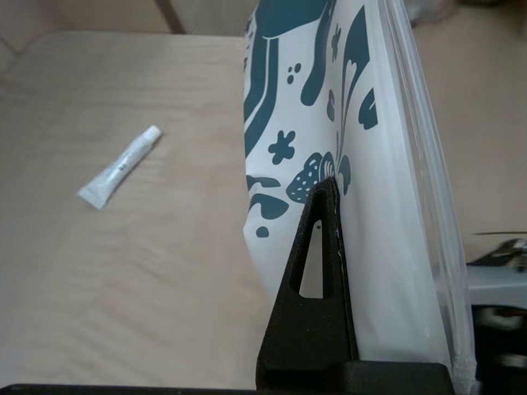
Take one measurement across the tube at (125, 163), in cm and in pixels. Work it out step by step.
Actual size ≈ 7.5 cm
Endpoints: (87, 202), (160, 129)
Apparent size = √((160 - 87)² + (202 - 129)²) = 103 px
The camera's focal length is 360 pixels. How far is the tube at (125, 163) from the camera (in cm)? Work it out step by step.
Distance from the camera = focal length · actual size / apparent size = 360 · 7.5 / 103 = 26.2 cm
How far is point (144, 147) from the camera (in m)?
0.27
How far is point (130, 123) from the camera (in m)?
0.30
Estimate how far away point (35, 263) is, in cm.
24.9
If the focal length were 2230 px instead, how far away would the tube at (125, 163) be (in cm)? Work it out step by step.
Distance from the camera = focal length · actual size / apparent size = 2230 · 7.5 / 103 = 162.4 cm
